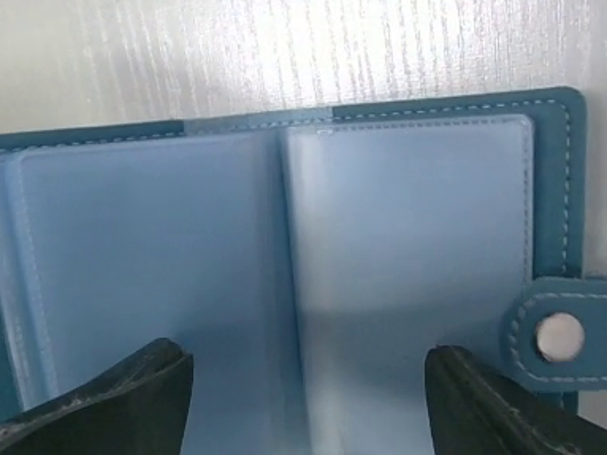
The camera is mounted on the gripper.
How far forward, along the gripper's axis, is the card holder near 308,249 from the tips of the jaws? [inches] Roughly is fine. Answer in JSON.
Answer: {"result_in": 1}
